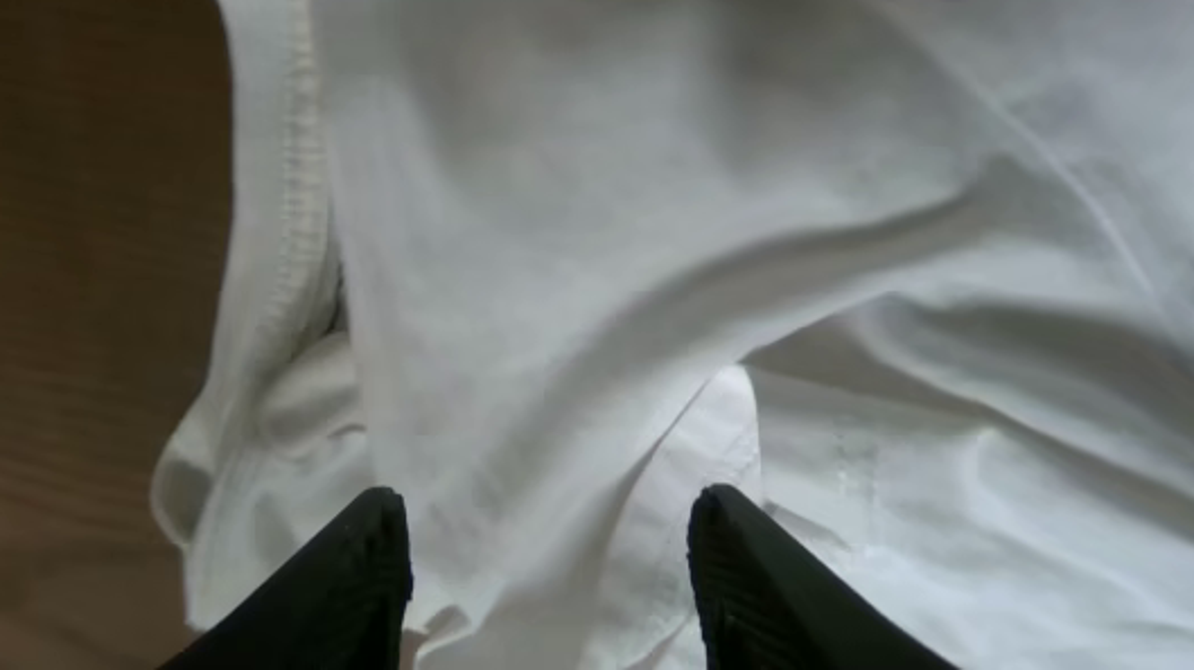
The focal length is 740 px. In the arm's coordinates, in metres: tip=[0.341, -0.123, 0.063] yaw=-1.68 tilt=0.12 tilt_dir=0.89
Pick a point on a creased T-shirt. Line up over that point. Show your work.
Creased T-shirt: pixel (757, 143)
Going straight down, the gripper lands at: (571, 340)
Error right in the picture ≈ 0.031 m
Error up in the picture ≈ 0.040 m
Picture right, in the arm's axes = (cos(yaw), sin(yaw)) = (cos(-1.68), sin(-1.68)) = (-0.109, -0.994)
Picture up, in the arm's axes = (-sin(yaw), cos(yaw)) = (0.994, -0.109)
Move = error right × picture right + error up × picture up = 0.031 × (-0.109, -0.994) + 0.040 × (0.994, -0.109) = (0.036, -0.035) m
Goal = tip + move = (0.341, -0.123) + (0.036, -0.035) = (0.377, -0.158) m
Distance to move = √(0.036² + (-0.035)²) = 0.050 m
Lined up already (within 0.02 m)? 0.050 ≥ 0.02, so no
